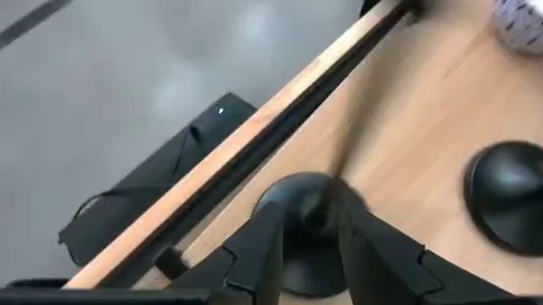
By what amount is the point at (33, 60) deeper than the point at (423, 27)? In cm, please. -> About 112.8 cm.
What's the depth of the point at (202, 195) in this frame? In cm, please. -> About 21.6 cm.
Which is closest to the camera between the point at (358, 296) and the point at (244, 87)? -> The point at (358, 296).
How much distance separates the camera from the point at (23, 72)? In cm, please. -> About 135.5 cm.
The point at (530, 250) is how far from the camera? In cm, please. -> About 18.8 cm.
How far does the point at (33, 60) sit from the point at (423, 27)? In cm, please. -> About 153.8 cm.
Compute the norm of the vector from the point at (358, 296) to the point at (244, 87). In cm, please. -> About 130.1 cm.
